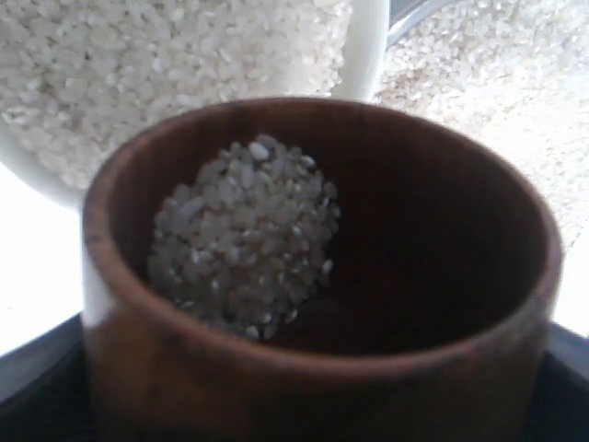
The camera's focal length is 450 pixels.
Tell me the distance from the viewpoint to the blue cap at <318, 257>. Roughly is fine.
I don't see the blue cap anywhere in the frame.
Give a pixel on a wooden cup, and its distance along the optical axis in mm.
<183, 367>, 56 mm
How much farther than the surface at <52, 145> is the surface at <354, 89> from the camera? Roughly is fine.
approx. 37 mm
